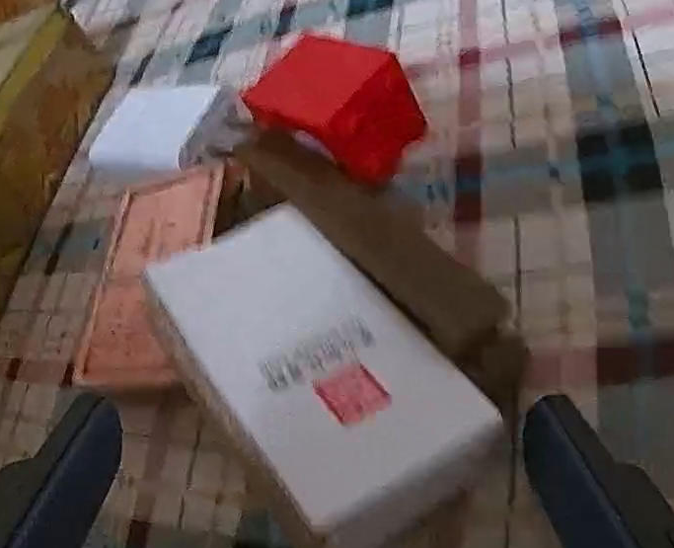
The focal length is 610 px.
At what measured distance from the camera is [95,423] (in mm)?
100

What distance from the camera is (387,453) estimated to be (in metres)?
0.10

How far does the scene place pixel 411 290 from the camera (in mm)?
123

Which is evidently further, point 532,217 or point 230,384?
point 532,217

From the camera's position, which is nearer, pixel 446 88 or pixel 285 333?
pixel 285 333

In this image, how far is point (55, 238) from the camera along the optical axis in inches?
9.32

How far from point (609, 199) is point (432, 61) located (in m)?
0.08

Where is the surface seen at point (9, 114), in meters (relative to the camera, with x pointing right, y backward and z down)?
(-0.141, -0.227, -0.067)

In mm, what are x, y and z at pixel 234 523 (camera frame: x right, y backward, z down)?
(-25, -139, 62)

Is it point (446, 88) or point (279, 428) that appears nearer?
point (279, 428)

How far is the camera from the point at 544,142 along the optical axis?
155 millimetres

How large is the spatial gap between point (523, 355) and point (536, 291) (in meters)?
0.02

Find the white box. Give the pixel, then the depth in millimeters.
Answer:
[324,378], 111 millimeters

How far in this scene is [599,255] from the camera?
0.432ft

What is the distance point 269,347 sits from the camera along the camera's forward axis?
117 millimetres

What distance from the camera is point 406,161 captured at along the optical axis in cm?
17.5

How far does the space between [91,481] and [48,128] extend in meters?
0.20

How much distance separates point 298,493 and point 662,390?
75 mm
